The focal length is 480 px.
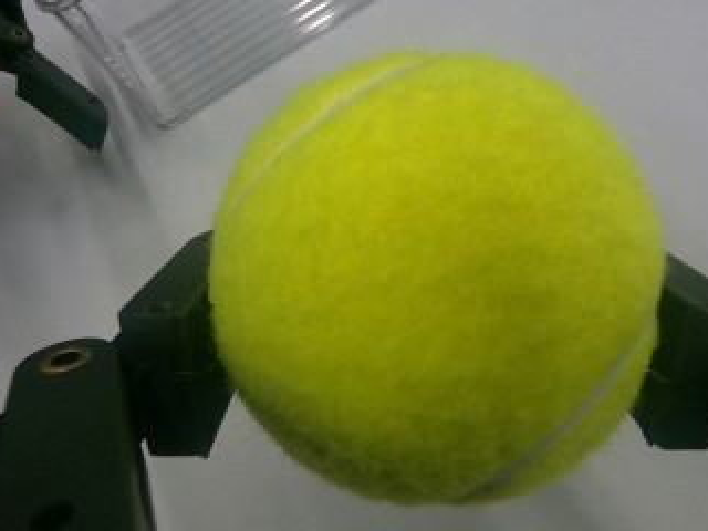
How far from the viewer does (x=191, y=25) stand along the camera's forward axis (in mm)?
283

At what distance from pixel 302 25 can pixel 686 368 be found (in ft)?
0.819

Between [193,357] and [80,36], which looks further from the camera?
[80,36]

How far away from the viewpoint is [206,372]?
0.081 metres

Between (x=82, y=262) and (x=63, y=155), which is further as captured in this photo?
(x=63, y=155)

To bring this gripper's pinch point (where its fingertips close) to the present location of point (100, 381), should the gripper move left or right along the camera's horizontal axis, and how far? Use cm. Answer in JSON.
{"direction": "left", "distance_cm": 5.0}

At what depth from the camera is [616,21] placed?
207 mm

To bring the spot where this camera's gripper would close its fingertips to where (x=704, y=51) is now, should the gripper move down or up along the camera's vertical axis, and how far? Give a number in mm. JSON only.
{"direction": "up", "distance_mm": 96}

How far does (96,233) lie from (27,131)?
106mm

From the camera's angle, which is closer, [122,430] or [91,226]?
[122,430]

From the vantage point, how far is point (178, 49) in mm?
275

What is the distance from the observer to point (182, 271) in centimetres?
8.6

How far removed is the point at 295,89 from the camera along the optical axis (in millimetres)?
241

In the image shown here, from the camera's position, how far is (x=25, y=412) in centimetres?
6.3

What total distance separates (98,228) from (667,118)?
0.835 ft

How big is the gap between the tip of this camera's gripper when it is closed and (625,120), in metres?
0.137

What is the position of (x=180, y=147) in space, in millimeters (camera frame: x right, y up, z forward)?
(-87, 60, 246)

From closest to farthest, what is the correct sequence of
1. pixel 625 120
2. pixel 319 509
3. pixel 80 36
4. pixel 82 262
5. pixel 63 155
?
pixel 319 509, pixel 625 120, pixel 80 36, pixel 82 262, pixel 63 155

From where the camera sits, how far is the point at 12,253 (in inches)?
9.70

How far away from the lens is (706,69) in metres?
0.185

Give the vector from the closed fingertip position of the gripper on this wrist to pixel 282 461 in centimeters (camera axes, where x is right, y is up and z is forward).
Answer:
(-3.8, -5.8, 5.1)

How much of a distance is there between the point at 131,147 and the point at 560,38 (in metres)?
0.218

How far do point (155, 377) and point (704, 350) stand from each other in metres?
0.085

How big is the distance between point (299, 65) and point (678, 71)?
0.565ft

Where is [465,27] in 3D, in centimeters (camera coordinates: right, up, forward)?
(5.4, 11.5, 23.0)

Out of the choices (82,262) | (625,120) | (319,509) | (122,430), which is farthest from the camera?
(82,262)

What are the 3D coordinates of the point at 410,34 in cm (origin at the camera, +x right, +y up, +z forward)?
(2.8, 11.5, 23.8)
